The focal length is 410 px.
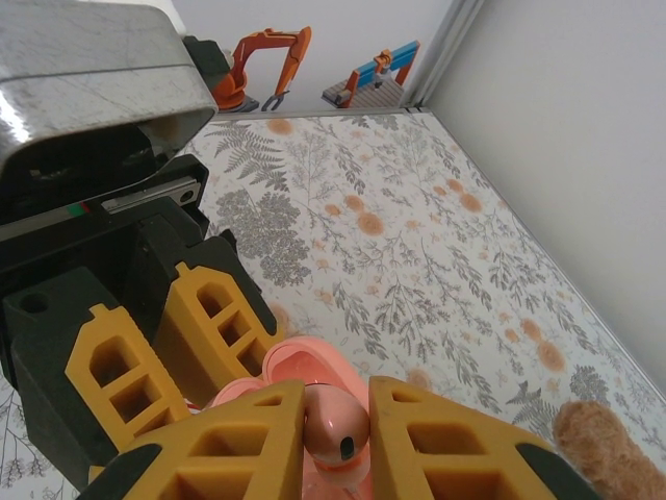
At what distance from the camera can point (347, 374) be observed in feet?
0.356

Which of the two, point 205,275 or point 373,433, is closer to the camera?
point 373,433

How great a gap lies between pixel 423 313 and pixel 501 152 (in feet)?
1.351

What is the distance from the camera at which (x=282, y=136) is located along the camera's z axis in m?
0.630

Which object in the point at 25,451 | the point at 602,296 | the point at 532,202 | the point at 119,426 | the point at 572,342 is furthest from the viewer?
the point at 532,202

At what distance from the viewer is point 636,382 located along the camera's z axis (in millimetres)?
550

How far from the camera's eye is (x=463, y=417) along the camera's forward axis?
0.072 metres

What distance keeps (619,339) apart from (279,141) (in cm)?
61.4

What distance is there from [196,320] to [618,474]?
1.376 ft

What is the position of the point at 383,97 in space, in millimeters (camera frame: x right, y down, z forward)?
(101, -310, 836)

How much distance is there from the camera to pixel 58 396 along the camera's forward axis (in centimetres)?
8.9

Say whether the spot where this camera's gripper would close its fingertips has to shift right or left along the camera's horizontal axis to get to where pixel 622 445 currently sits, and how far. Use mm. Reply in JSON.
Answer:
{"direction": "right", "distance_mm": 255}

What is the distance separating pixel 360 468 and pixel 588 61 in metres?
0.714

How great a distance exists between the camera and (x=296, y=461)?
0.241ft

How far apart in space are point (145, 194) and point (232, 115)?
0.542 meters

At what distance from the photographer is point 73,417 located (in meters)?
0.089

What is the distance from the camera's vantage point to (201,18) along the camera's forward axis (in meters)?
0.554

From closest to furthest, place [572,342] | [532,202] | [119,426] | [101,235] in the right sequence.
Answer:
[119,426], [101,235], [572,342], [532,202]

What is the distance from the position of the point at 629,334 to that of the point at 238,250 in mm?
598

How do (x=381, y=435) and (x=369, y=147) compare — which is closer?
(x=381, y=435)

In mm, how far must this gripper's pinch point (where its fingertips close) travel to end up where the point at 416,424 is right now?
27

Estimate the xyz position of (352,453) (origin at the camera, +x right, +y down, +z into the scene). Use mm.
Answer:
(4, 43, 86)

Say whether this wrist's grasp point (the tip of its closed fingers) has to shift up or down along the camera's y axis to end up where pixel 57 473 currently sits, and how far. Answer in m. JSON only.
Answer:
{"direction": "down", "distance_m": 0.139}

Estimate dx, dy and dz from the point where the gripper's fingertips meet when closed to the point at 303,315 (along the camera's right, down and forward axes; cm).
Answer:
(-3.5, 4.0, 36.6)

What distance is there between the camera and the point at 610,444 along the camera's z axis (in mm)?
357

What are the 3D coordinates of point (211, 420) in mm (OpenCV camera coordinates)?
(-22, 30, 72)

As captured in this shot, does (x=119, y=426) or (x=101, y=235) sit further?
(x=101, y=235)
